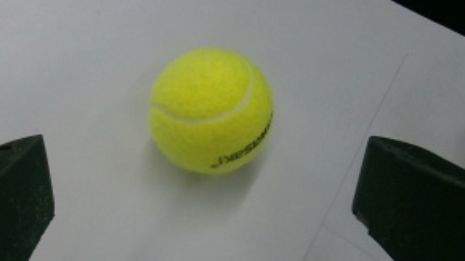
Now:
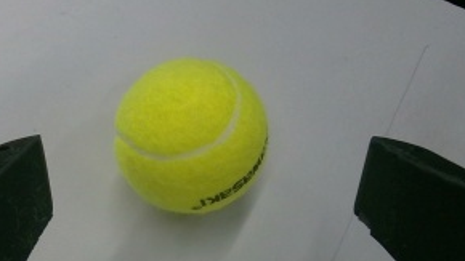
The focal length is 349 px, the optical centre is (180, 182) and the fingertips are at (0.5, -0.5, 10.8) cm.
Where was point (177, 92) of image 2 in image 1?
[204, 70]
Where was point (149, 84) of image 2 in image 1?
[181, 65]
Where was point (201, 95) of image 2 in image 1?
[223, 73]
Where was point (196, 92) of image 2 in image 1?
[219, 71]
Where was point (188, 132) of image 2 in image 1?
[212, 101]
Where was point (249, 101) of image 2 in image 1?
[259, 82]
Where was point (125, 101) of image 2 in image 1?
[161, 79]
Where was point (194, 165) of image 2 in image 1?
[216, 128]
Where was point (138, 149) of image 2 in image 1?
[172, 115]
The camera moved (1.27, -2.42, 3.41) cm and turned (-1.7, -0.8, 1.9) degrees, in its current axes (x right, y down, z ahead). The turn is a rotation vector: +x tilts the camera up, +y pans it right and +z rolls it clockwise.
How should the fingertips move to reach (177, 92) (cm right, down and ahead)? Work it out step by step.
In image 1: (204, 70)
Lens distortion: small
Without the rotation = (204, 70) rotated by (1.7, 0.8, -1.9) degrees = (205, 58)
Shift in y = 58 - 92 = -34 px
Pixels from centre = 58 - 182 = -124 px
Depth = (focal length * move down - pixels from centre * move ahead) / shift = (349 * (-2.42) - (-124) * 3.41) / (-34) = (-844.58 - (-422.84)) / (-34) = -421.74 / (-34) = 12.4 cm
Right of the camera = (x - centre x) * depth / focal length = (177 - 180) * 12.4 / 349 = -0.1 cm
Down from the camera = (y - centre y) * depth / focal length = (92 - 182) * 12.4 / 349 = -3.2 cm
From the fingertips = (right, down, depth) - fingertips = (-0.1, -3.2, 12.4) - (0.5, -0.5, 10.8) = (-0.6, -2.7, 1.6) cm
Is that point where the fingertips would close? no
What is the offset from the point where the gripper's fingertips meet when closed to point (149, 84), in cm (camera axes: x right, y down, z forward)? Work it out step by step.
In image 1: (181, 65)
Lens distortion: small
Without the rotation = (181, 65) rotated by (1.7, 0.8, -1.9) degrees = (182, 53)
Shift in x = 182 - 149 = 33 px
Pixels from centre = 182 - 180 = 2 px
Depth = (focal length * move right - pixels from centre * move ahead) / shift = (349 * 1.27 - 2 * 3.41) / 33 = (443.23 - 6.82) / 33 = 436.41 / 33 = 13.2 cm
Right of the camera = (x - centre x) * depth / focal length = (149 - 180) * 13.2 / 349 = -1.2 cm
Down from the camera = (y - centre y) * depth / focal length = (84 - 182) * 13.2 / 349 = -3.7 cm
From the fingertips = (right, down, depth) - fingertips = (-1.2, -3.7, 13.2) - (0.5, -0.5, 10.8) = (-1.7, -3.2, 2.4) cm
Is that point where the fingertips would close? no
